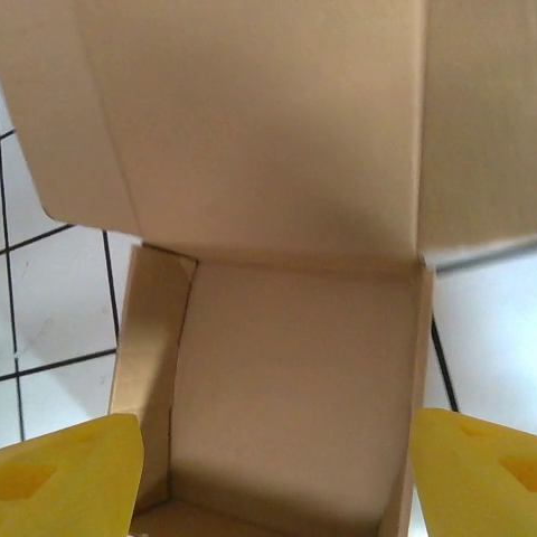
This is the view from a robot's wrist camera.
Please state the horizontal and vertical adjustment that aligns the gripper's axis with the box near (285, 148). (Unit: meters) It's 0.006m right and 0.037m up in the gripper's frame.
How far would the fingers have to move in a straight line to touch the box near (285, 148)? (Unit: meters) 0.123m, roughly.
